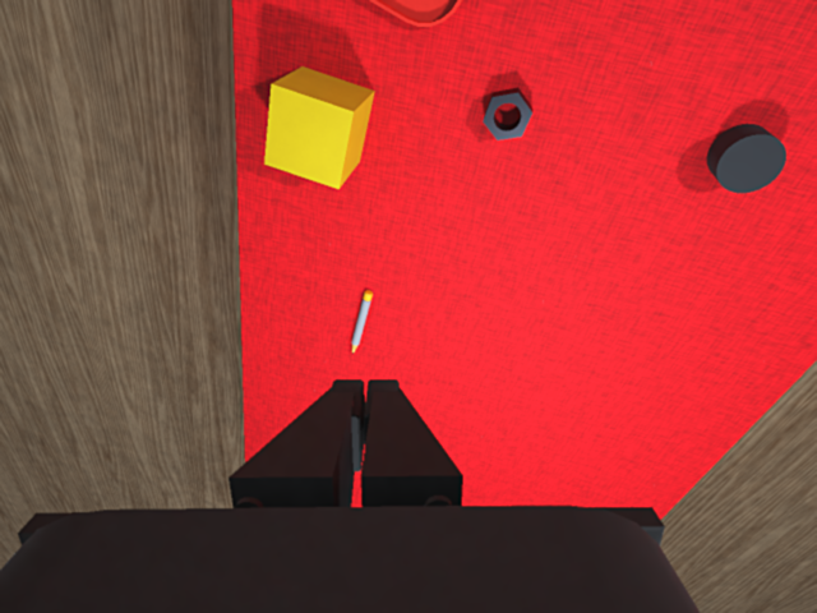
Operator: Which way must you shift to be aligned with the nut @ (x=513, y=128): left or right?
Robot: Right.
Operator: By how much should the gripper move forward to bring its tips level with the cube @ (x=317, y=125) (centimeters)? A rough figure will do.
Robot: About 25 centimeters.
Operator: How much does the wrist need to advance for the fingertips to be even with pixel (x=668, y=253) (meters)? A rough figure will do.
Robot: About 0.28 meters.
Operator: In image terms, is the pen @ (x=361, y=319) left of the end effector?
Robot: Yep.
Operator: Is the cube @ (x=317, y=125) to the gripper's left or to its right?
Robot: Left.
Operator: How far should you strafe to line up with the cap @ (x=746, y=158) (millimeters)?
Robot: Right 255 millimeters.
